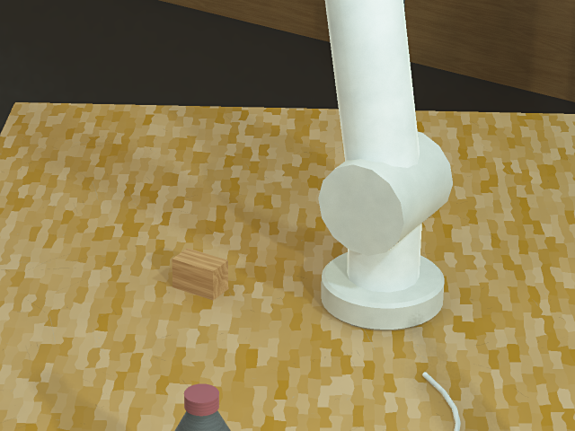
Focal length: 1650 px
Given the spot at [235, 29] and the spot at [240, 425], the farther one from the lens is the spot at [235, 29].
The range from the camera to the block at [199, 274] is 1.9 meters.
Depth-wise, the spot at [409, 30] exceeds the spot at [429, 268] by 2.6 meters.
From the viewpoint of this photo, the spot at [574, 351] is 1.8 meters away.
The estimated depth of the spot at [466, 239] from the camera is 2.0 meters.
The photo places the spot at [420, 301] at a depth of 1.8 meters.
